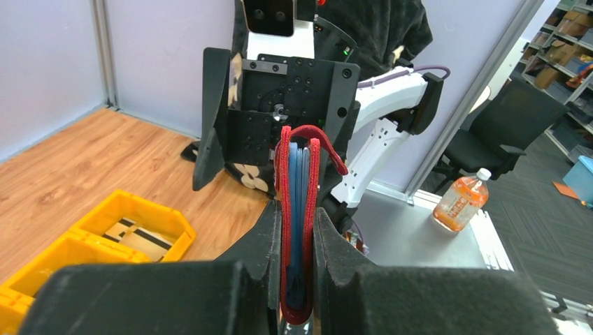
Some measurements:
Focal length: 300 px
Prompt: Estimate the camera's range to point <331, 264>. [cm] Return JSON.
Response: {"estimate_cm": 7.4}

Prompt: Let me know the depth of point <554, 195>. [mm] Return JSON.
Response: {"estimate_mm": 3102}

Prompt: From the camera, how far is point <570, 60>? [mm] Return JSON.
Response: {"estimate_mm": 4276}

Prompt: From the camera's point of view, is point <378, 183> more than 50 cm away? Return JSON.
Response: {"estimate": true}

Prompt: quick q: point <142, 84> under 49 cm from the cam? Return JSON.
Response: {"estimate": false}

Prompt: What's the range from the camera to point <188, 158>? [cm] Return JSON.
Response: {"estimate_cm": 84.3}

